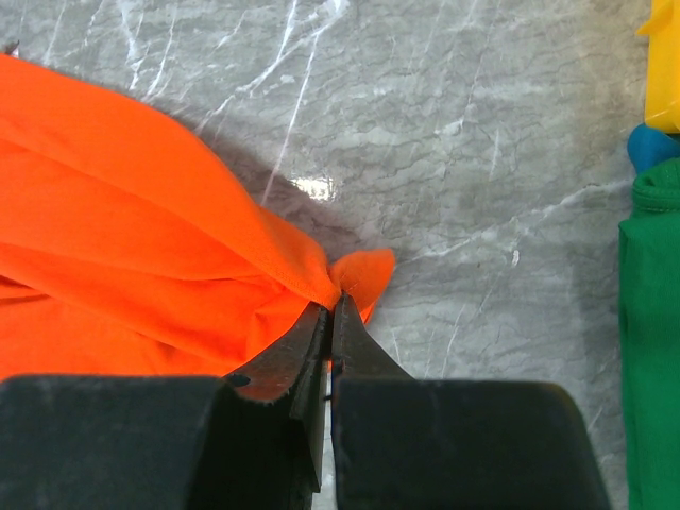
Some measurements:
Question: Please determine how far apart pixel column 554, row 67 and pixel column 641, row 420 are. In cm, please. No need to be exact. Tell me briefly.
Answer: Estimated: 19 cm.

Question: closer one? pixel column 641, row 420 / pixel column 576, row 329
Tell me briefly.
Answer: The closer one is pixel column 641, row 420.

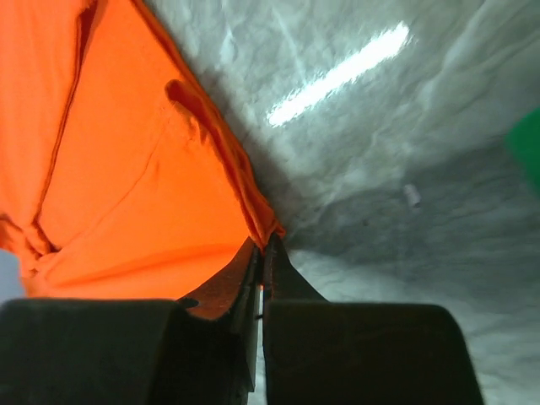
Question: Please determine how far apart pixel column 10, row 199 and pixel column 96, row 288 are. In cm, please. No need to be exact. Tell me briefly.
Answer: Estimated: 15 cm.

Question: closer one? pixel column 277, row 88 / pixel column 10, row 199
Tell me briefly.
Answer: The closer one is pixel column 277, row 88.

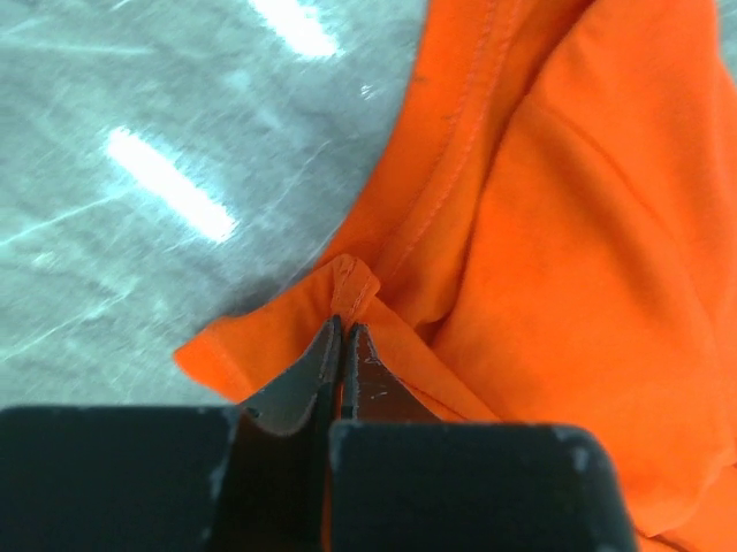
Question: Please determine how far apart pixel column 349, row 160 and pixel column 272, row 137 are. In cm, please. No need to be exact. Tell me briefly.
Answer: Estimated: 3 cm.

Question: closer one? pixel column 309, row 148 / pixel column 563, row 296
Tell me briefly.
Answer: The closer one is pixel column 309, row 148.

